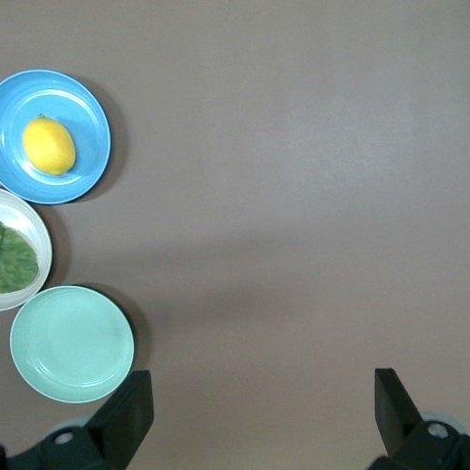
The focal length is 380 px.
- Depth to the lettuce seen at 4,254, please.
- The lettuce seen at 4,254 has a depth from the camera of 60.0 centimeters.
- How wide does the lemon seen at 49,146 measure?
- To fit around the lemon seen at 49,146, the fingers should spread 6.3 centimeters.
- Taking depth into account, what's the distance between the blue plate seen at 86,112 and the lettuce seen at 4,254?
- The estimated distance from the lettuce seen at 4,254 to the blue plate seen at 86,112 is 26.3 centimeters.
